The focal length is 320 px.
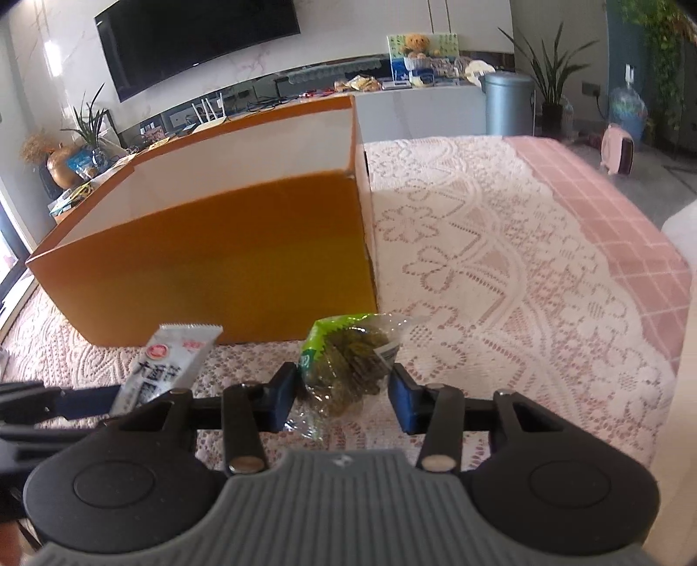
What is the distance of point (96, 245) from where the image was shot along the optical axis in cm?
16.6

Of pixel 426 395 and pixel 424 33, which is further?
pixel 424 33

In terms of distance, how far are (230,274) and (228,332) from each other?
0.057m

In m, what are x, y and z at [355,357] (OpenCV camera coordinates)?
(0.004, 0.024, 0.124)

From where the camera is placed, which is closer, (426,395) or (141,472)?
(141,472)

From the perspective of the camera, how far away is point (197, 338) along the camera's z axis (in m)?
0.182

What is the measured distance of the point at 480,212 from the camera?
0.297 m

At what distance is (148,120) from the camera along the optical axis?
159.1 centimetres

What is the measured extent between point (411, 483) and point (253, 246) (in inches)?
5.61

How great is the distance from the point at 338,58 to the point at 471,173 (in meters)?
1.541

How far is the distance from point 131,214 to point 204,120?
5.418ft

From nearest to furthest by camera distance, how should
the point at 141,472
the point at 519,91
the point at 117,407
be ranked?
1. the point at 141,472
2. the point at 117,407
3. the point at 519,91

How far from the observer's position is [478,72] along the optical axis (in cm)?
124.1

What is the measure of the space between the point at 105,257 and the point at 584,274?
0.358 metres

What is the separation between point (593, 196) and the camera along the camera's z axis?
11.64 inches

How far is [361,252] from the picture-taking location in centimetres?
16.9

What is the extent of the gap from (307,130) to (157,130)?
1.984m

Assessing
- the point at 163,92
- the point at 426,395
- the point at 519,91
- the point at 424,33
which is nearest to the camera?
the point at 426,395

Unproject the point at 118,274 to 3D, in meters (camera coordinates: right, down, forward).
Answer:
(-0.154, -0.013, 0.183)

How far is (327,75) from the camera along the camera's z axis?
1501 millimetres

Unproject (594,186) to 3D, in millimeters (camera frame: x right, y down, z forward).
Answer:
(320, -138, 311)

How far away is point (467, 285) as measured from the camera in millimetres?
232

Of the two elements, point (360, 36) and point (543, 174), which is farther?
point (360, 36)
